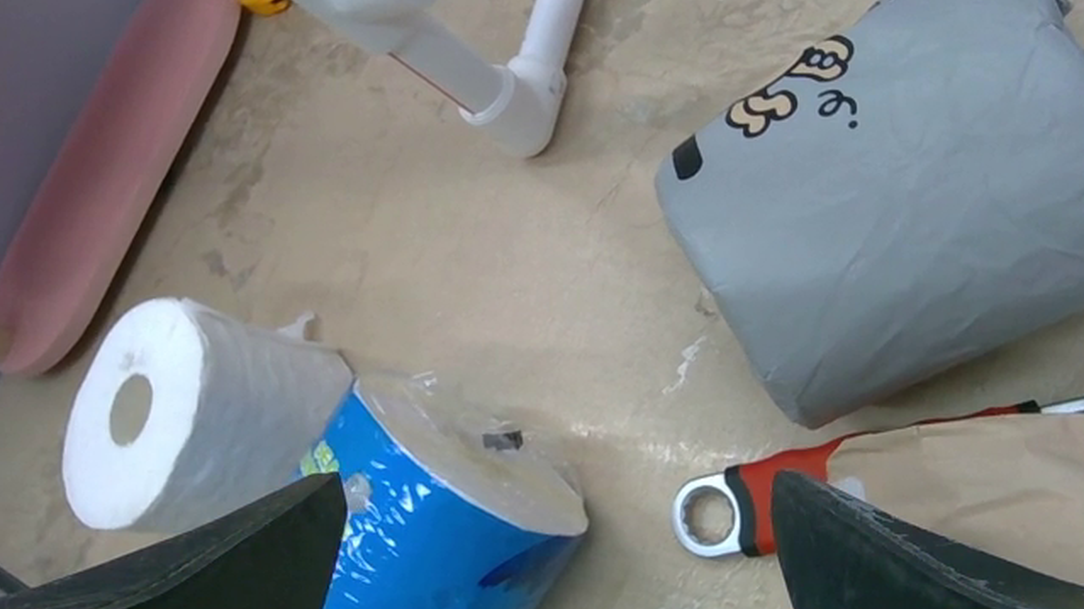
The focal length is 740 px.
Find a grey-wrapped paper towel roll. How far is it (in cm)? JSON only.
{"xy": [942, 190], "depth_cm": 19.4}
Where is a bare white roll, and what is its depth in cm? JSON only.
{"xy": [233, 387], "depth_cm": 34.3}
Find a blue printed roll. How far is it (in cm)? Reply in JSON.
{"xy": [467, 521], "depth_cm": 24.4}
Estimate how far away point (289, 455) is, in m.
0.366
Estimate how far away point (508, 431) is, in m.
0.315
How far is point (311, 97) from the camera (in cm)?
53.9
